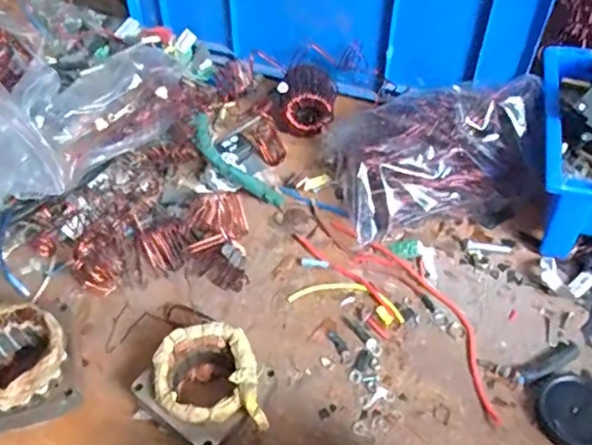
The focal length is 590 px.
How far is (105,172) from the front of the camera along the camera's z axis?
56.5 centimetres

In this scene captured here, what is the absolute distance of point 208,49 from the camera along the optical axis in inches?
27.41

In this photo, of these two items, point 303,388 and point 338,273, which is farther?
point 338,273

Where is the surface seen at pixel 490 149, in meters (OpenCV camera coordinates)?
(0.181, -0.067, 0.548)

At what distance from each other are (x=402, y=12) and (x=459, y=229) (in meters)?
0.223

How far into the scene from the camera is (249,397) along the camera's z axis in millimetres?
375

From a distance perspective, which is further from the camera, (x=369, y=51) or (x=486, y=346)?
(x=369, y=51)

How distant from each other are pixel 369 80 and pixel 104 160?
0.950 ft

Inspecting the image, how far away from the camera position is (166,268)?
50.3 cm

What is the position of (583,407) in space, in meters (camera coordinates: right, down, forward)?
(0.201, 0.130, 0.413)

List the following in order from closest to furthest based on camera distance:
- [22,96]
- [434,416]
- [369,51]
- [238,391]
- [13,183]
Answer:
1. [238,391]
2. [434,416]
3. [13,183]
4. [22,96]
5. [369,51]

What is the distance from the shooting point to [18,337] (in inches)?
17.22

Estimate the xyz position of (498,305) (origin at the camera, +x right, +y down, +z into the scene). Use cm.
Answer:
(16.7, 6.8, 48.5)

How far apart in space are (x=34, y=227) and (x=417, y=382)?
356 millimetres

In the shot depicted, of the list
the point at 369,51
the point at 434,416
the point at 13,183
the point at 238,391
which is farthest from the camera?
the point at 369,51

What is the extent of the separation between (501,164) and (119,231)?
0.352 m

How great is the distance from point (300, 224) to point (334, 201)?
43 mm

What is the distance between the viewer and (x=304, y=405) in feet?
1.406

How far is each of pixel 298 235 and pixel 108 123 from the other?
8.33 inches

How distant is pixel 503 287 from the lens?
0.496 meters

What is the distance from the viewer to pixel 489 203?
0.546 metres

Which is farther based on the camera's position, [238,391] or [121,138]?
[121,138]

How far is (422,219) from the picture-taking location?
1.735ft
